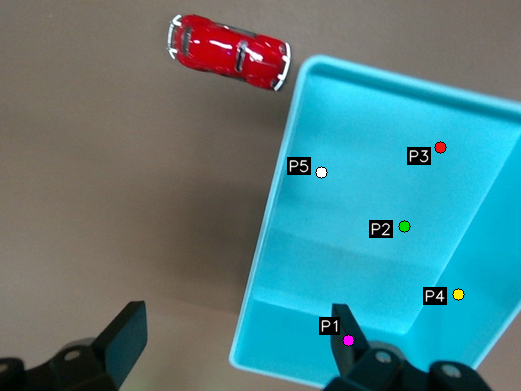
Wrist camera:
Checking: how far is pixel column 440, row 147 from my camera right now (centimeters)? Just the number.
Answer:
32
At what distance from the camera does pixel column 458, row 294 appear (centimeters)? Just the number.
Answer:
34
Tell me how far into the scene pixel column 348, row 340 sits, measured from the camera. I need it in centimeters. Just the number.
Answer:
12
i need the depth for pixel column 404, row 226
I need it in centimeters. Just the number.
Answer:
36
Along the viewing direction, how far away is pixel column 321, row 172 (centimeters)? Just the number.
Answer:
35
